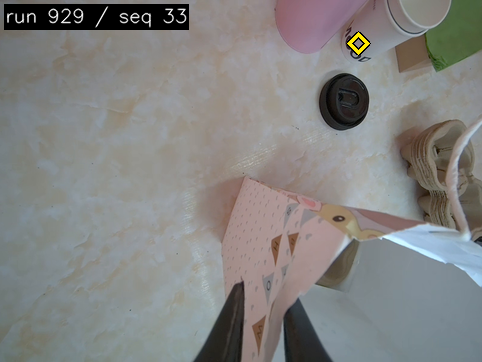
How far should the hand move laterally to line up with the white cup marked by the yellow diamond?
16.1 cm right
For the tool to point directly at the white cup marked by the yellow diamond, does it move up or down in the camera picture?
Up
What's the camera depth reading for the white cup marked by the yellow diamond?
Approx. 33.0 cm
